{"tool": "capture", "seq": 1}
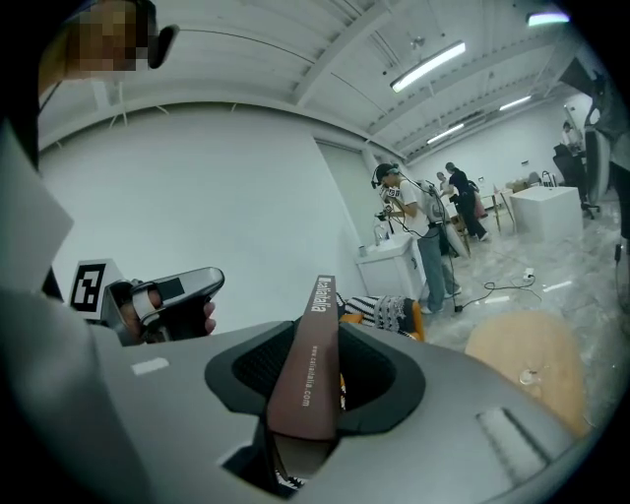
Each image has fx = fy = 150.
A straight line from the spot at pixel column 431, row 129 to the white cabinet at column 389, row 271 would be 4.0 m long.
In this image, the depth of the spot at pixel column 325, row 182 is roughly 1.5 m.
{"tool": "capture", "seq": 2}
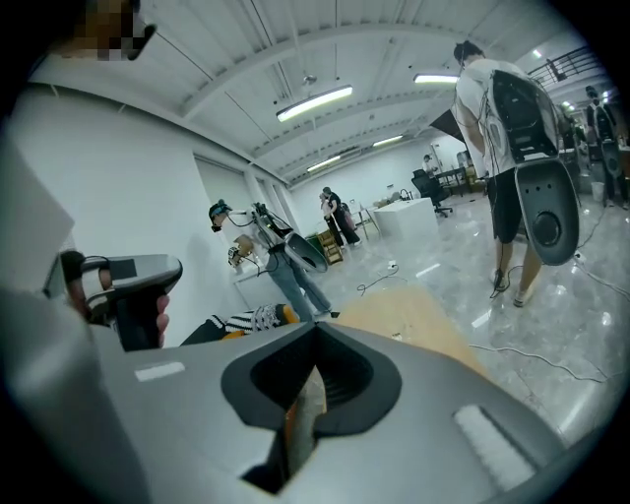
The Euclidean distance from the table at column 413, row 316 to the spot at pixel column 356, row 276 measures 1.5 m.
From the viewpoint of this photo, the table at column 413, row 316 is 0.5 m away.
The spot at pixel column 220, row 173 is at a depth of 2.0 m.
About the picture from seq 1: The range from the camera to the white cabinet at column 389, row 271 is 1.3 m.
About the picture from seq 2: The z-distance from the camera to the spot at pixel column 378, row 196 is 4.2 m.
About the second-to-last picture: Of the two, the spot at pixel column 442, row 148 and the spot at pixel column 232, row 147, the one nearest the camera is the spot at pixel column 232, row 147.
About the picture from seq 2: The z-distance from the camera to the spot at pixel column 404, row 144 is 3.7 m.
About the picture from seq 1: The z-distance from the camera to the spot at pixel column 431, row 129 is 2.6 m.
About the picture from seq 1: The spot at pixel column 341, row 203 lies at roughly 1.6 m from the camera.
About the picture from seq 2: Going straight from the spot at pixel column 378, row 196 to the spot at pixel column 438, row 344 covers 4.5 m.
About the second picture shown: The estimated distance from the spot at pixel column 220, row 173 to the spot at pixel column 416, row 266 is 3.1 m.
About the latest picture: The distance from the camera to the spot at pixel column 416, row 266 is 1.6 m.
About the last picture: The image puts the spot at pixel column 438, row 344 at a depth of 0.4 m.
